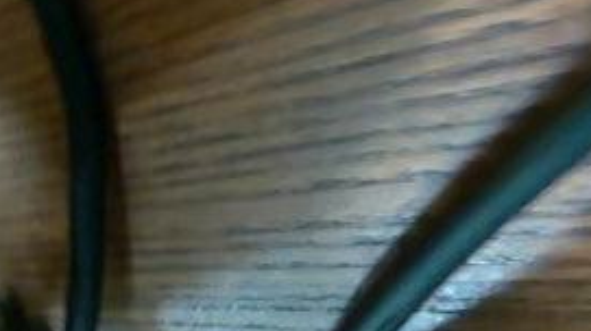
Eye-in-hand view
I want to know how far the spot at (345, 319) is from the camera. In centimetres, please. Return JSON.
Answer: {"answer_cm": 10}
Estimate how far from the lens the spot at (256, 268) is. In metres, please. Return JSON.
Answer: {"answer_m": 0.10}
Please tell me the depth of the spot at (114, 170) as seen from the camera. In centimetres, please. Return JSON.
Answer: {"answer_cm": 10}
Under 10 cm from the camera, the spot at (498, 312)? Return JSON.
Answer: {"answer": true}
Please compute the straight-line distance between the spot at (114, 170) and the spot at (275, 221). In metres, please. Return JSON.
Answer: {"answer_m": 0.03}
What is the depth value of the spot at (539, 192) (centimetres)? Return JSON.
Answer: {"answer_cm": 8}
